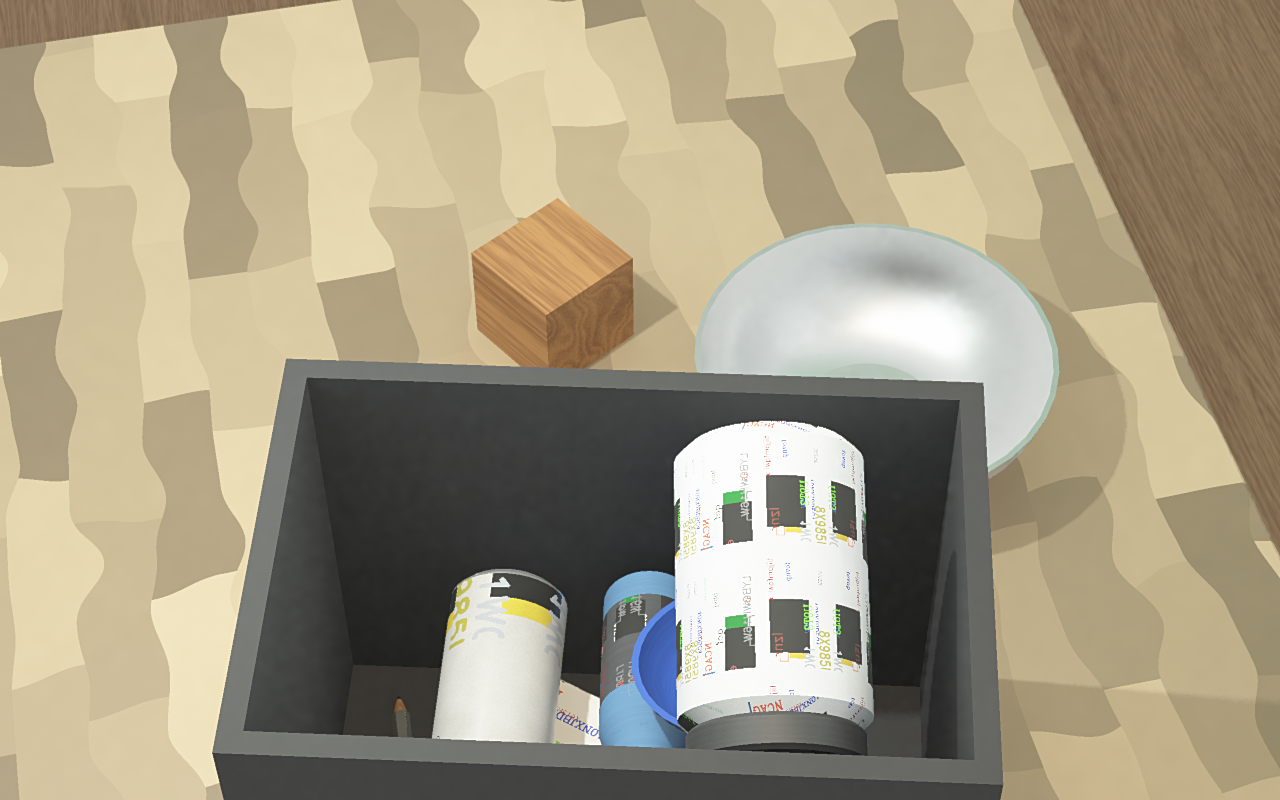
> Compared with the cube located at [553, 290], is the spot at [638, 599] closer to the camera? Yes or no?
Yes.
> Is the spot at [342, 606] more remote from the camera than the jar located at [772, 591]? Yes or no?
Yes.
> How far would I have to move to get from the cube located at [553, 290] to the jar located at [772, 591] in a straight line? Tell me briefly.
Roughly 379 millimetres in a straight line.
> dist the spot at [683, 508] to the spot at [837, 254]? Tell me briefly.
roughly 380 millimetres
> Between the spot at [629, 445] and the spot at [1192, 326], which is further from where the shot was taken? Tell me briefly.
The spot at [1192, 326].
